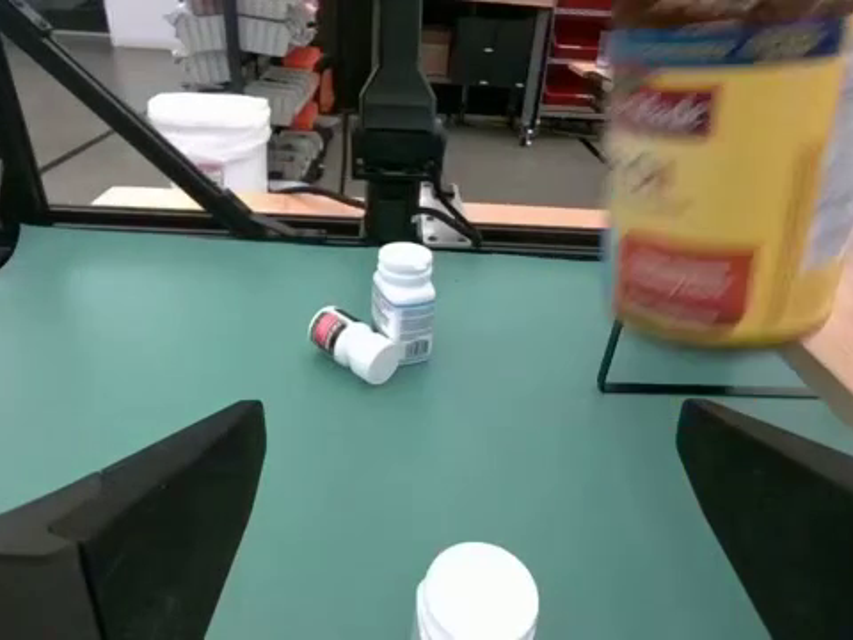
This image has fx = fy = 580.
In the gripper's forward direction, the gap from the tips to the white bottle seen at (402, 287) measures 0.294 metres.
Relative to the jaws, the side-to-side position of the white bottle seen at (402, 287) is 0.020 metres to the left.
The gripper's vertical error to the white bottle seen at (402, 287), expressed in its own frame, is 0.064 metres down.
